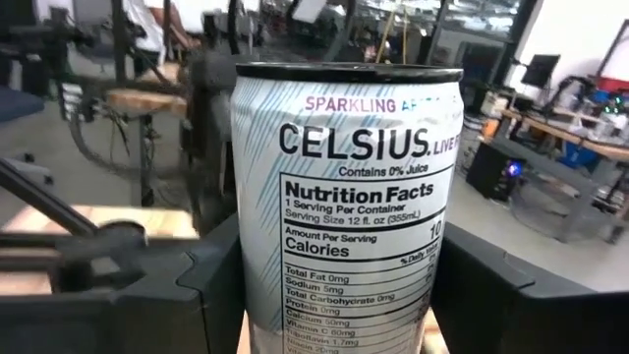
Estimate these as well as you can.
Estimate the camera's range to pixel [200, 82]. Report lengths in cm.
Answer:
20.6 cm
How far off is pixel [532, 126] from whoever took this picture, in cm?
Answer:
320.5 cm
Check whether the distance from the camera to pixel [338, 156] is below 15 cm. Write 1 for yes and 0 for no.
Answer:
1
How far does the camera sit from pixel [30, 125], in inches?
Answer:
109.0 in
